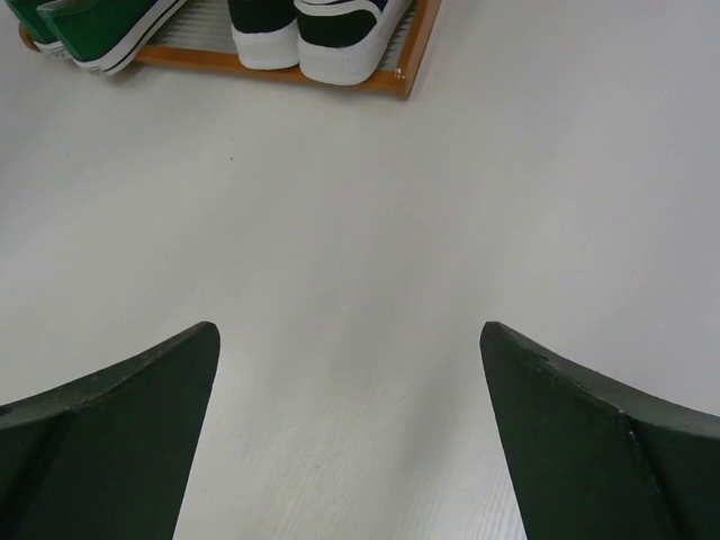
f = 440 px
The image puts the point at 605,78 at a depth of 16.3 inches.
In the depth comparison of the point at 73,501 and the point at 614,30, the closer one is the point at 73,501.
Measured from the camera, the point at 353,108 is 17.7 inches away.
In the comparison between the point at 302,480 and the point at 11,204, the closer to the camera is the point at 302,480.
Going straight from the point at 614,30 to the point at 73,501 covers 21.5 inches.
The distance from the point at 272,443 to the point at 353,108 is 12.8 inches.
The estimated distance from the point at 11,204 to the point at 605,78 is 24.9 inches.
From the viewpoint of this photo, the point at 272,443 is 13.6 inches away.
